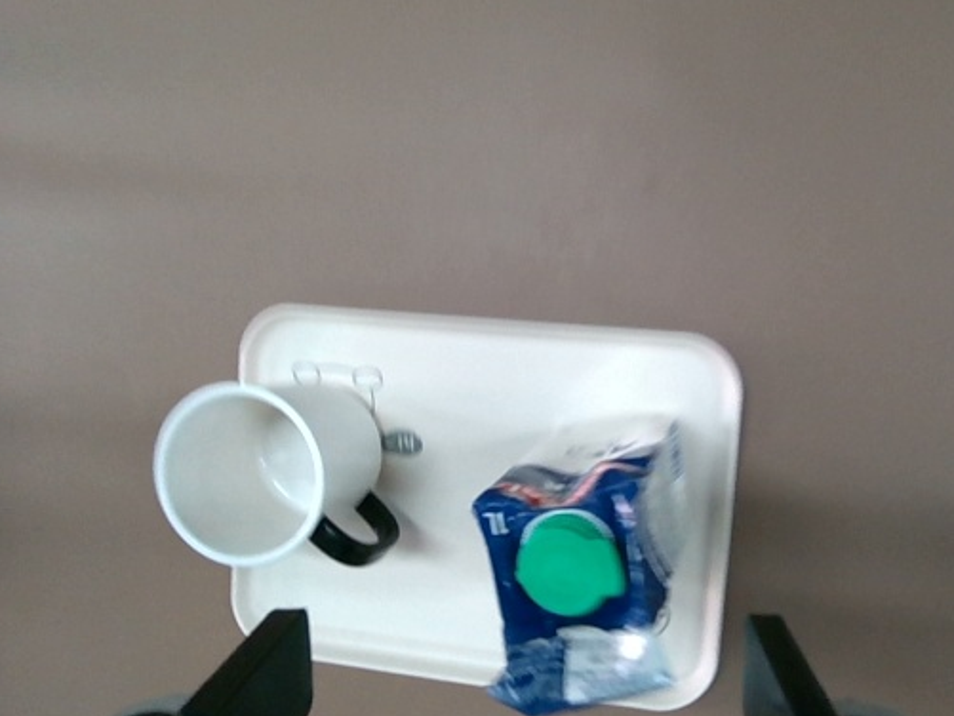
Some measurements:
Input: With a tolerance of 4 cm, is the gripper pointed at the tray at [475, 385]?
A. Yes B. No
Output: B
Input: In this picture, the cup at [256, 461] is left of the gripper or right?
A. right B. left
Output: B
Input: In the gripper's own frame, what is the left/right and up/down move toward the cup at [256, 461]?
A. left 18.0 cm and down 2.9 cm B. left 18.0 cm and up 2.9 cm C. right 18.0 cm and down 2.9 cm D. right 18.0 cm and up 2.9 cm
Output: A
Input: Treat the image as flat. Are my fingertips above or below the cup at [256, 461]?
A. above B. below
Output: B
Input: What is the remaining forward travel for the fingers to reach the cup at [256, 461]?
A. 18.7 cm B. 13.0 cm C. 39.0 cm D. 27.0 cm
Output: D
